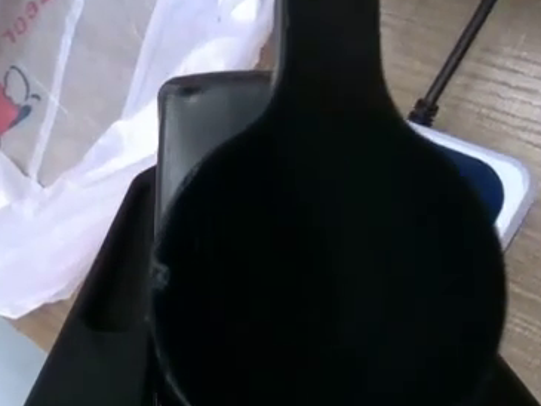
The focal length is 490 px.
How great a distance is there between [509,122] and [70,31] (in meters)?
0.236

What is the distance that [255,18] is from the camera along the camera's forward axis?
19.5 centimetres

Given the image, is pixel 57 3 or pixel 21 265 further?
pixel 57 3

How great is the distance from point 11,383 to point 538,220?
138.3 centimetres

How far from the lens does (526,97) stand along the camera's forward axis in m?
0.206

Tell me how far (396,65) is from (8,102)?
0.782 ft

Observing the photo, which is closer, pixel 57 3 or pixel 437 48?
pixel 437 48

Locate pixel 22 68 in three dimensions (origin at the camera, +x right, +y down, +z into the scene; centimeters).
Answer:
(-15.9, -8.7, 29.2)

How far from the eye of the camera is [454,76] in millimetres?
214

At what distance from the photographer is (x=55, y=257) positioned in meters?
0.225

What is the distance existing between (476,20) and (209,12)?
118 mm

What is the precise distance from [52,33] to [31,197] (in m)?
0.120

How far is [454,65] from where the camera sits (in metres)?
0.211

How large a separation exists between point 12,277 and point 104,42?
14.1 centimetres

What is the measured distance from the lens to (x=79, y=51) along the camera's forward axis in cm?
27.5

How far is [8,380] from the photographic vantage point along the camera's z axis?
1.223m

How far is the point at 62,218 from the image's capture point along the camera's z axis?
21.5cm

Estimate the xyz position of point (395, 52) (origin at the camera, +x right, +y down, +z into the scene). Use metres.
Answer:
(0.053, -0.065, 0.220)

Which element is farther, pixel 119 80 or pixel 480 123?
pixel 119 80

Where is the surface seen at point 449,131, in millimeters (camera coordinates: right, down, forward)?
(74, -30, 215)

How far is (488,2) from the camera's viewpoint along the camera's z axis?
207 mm
